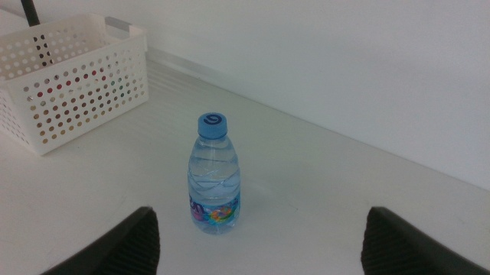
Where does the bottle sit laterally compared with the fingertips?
left 43 mm
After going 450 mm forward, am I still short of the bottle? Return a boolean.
false
